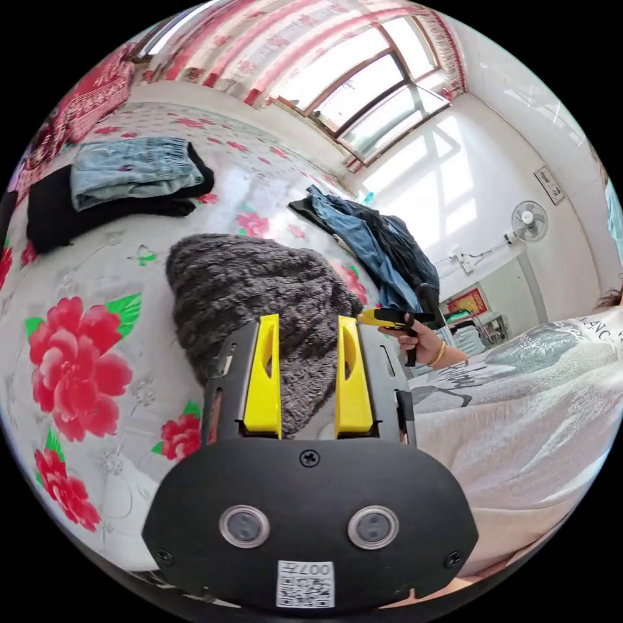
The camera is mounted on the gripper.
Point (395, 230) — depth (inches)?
39.3 inches

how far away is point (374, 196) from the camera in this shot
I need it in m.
1.963 metres

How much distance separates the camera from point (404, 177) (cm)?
166.5 centimetres

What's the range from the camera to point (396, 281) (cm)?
76.9 centimetres

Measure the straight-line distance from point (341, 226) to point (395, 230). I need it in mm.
452 millimetres

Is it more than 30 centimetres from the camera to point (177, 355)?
no

